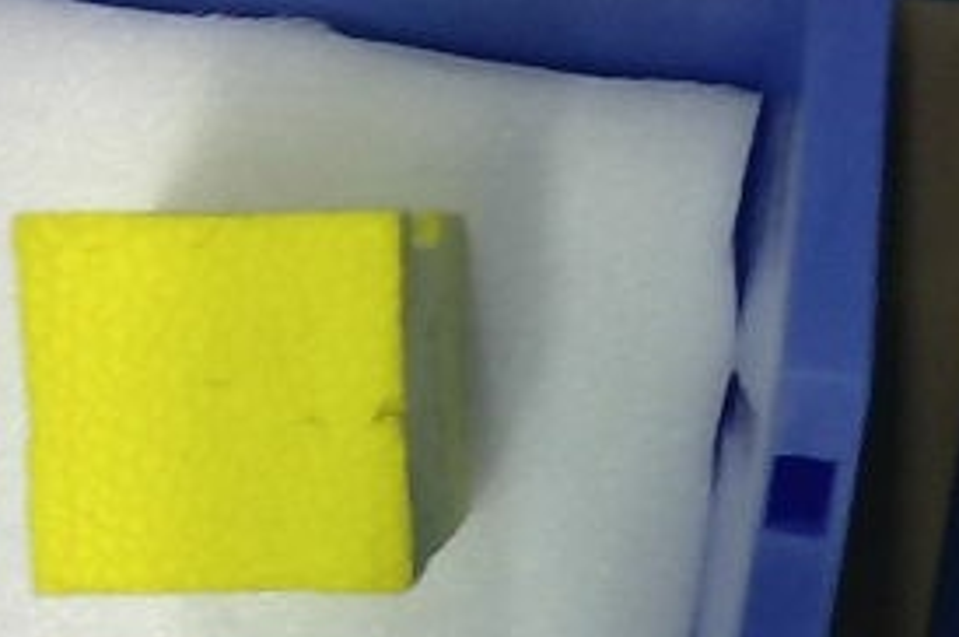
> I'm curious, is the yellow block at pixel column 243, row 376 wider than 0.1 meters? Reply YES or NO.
NO.
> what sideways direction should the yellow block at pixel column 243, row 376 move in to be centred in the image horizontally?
Right.
